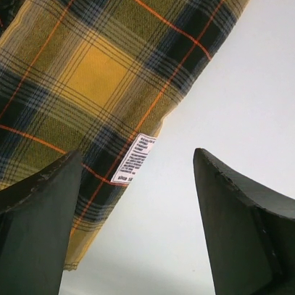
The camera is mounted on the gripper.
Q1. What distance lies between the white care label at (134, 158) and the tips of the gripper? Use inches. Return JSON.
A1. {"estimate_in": 3.9}

